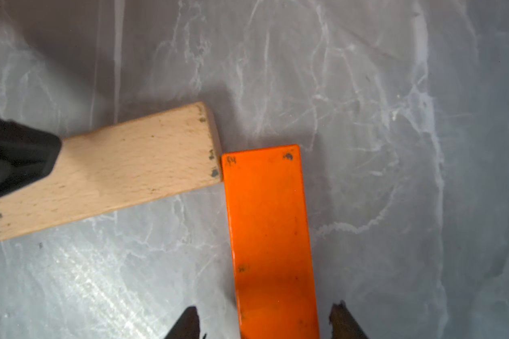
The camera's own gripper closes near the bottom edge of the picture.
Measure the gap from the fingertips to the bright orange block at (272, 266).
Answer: ~17 mm
